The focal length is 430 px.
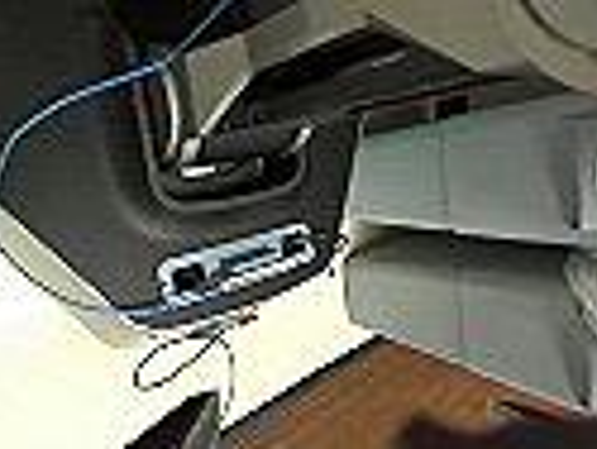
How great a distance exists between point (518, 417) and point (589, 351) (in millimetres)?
761

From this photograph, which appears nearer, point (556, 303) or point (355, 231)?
point (556, 303)

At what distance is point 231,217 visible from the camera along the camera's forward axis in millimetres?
529

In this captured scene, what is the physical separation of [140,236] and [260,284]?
0.162m

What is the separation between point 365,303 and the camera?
111.5 cm

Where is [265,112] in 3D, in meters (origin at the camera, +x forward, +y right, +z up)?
(0.361, -0.028, 0.094)

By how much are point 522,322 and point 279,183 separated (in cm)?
54.1

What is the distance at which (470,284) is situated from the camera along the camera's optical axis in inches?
34.46

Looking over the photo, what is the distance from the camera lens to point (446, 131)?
82.4 cm

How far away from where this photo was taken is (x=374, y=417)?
42.73 inches

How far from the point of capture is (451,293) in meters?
0.907

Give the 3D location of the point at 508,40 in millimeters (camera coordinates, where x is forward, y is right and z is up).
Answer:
(184, 87, 76)

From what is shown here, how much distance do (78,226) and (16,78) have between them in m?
0.150

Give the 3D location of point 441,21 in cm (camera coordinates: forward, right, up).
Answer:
(21.1, 6.8, 9.8)

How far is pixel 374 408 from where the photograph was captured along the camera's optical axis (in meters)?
1.103

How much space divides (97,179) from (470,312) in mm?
742

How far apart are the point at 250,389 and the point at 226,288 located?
0.572 m

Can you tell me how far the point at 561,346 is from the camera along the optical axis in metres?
0.755

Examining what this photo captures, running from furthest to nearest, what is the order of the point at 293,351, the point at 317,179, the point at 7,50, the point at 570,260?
the point at 293,351 > the point at 570,260 > the point at 317,179 > the point at 7,50

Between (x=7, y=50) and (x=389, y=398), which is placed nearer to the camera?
(x=7, y=50)

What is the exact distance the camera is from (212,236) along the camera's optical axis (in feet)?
1.666

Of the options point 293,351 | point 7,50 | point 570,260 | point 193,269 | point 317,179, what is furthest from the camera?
point 293,351

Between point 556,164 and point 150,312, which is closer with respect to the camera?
point 150,312
